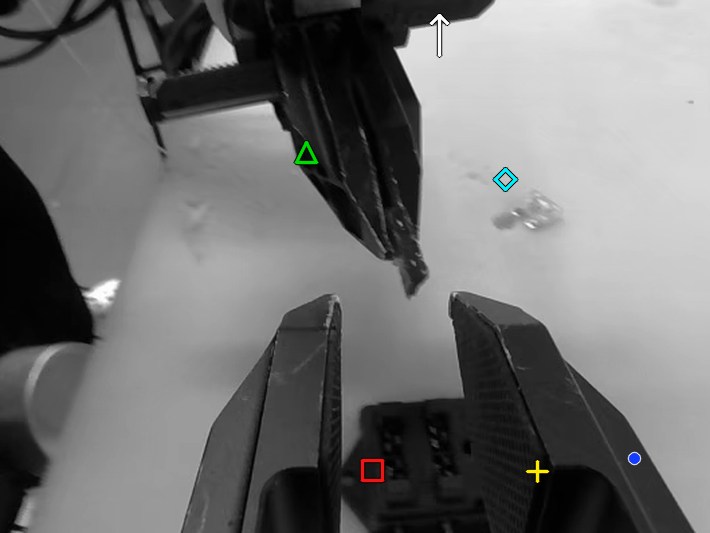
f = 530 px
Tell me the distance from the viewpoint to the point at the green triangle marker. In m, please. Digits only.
0.141

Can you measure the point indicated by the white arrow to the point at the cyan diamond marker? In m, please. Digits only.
0.127

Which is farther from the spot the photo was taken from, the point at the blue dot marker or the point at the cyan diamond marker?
point at the cyan diamond marker

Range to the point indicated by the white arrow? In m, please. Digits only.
0.169

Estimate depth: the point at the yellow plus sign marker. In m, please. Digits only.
0.061

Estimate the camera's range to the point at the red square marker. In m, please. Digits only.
0.163

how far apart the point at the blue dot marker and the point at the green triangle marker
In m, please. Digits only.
0.106

